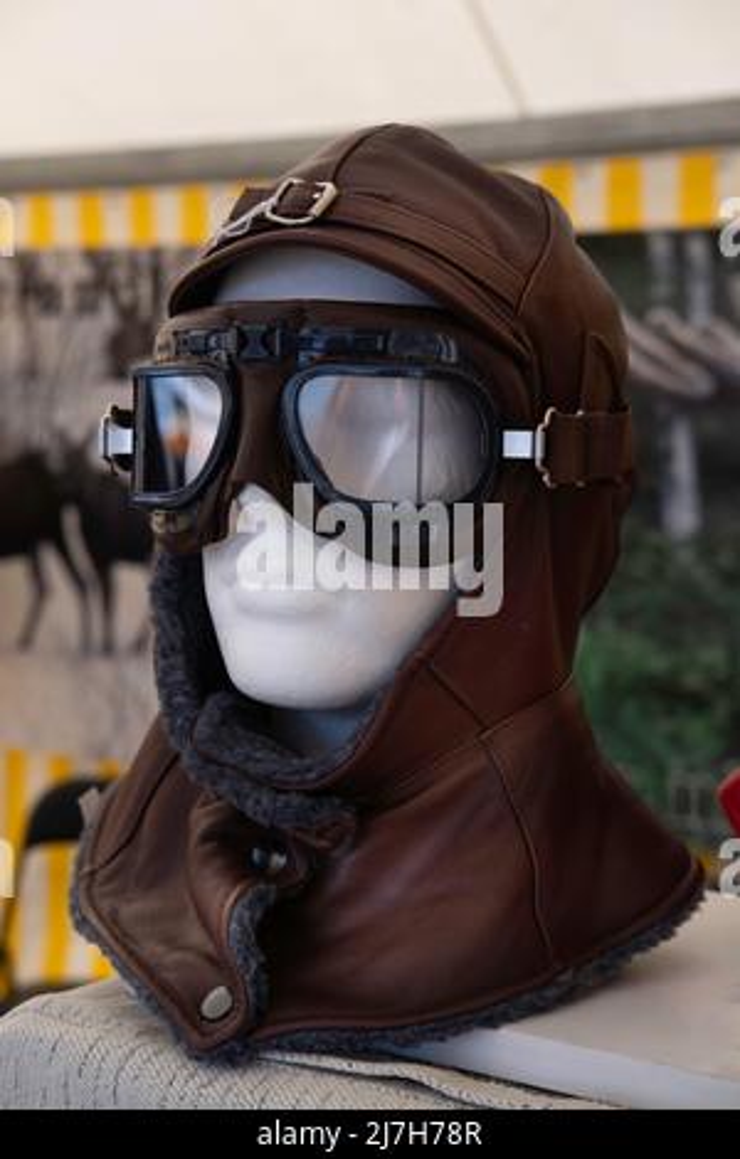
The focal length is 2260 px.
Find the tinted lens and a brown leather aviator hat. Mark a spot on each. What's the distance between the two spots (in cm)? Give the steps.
Tinted lens: at (395, 435), depth ≈ 87.1 cm
Brown leather aviator hat: at (452, 738), depth ≈ 88.6 cm
Difference across the image ≈ 12.0 cm
Depth difference = 88.6 - 87.1 = 1.5 cm
Distance = √(difference across the image² + depth difference²) = √(12.0² + 1.5²) = 12.1 cm
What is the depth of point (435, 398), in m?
0.868
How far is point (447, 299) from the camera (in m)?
0.851
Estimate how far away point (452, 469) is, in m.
0.877
